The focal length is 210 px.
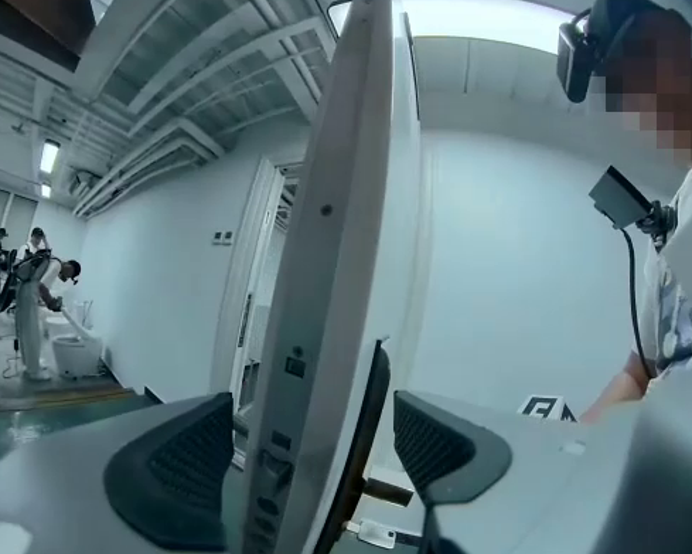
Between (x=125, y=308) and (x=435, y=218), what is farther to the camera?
(x=125, y=308)

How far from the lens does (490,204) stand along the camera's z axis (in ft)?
3.154

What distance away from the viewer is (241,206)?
160.6 centimetres

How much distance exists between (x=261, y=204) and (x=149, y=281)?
1.639m

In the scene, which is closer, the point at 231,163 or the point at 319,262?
the point at 319,262

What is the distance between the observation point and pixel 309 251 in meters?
0.130

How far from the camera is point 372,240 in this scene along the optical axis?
0.086 meters

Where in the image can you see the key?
[379,534]

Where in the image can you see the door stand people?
(31, 309)

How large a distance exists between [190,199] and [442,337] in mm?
2483

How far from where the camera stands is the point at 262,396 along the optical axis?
0.119 metres

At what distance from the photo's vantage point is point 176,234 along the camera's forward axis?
1.778 metres

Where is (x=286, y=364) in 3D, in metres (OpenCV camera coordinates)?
(-0.035, 0.053, 0.119)

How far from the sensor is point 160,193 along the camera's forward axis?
2.049 meters

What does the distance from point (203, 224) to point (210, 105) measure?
111.2 centimetres

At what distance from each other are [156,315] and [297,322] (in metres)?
2.455

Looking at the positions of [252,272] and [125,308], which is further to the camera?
[125,308]

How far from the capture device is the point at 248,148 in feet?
5.734

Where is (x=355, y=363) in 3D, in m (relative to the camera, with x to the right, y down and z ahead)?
(0.004, 0.033, 0.079)
